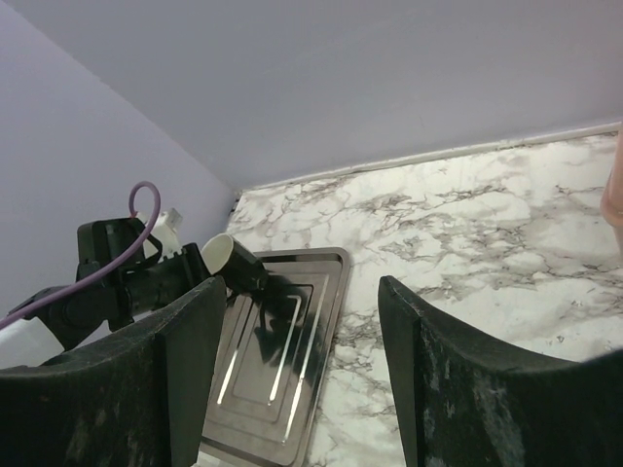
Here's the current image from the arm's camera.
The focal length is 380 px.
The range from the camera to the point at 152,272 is 475 millimetres.
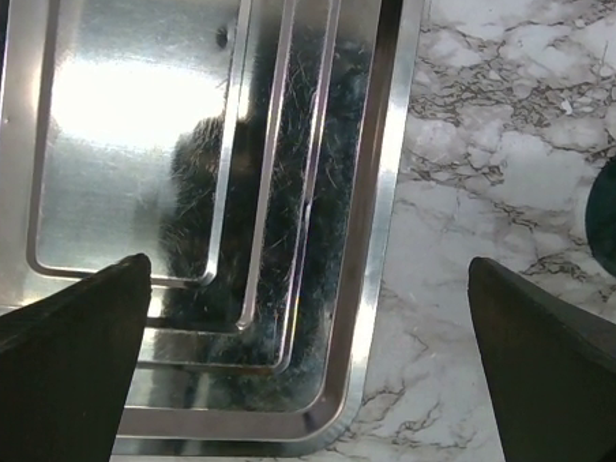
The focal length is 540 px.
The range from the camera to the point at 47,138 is 254 millimetres.
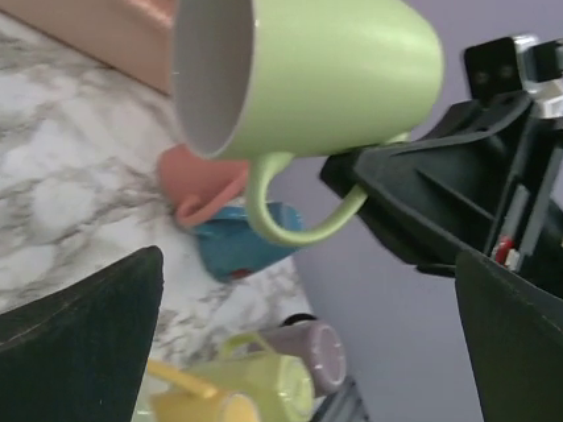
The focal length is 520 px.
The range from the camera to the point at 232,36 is 228 millimetres.
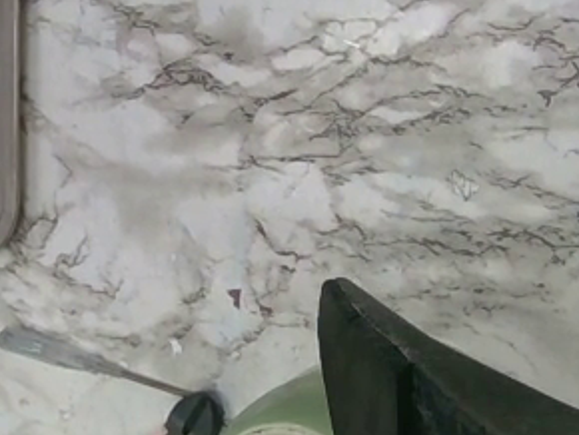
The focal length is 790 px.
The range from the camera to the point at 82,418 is 420 millimetres.
